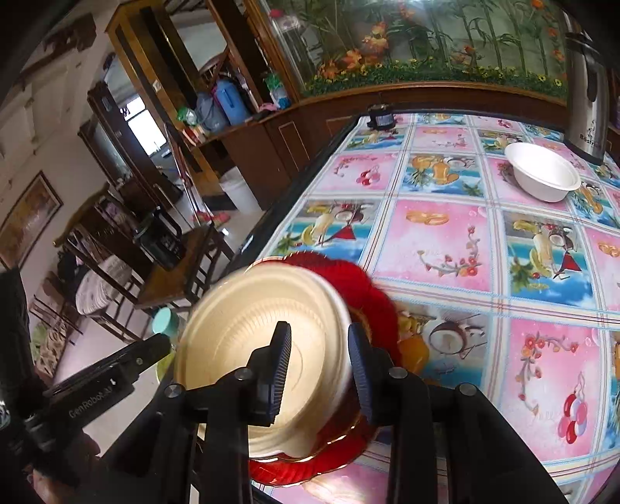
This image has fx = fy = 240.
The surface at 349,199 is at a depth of 33 cm.
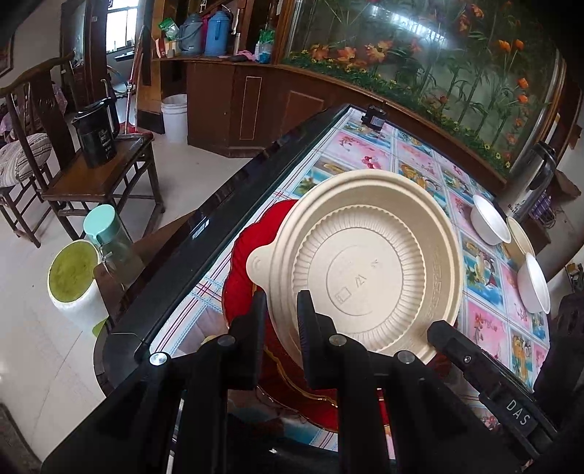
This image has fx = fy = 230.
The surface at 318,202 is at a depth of 14 cm.
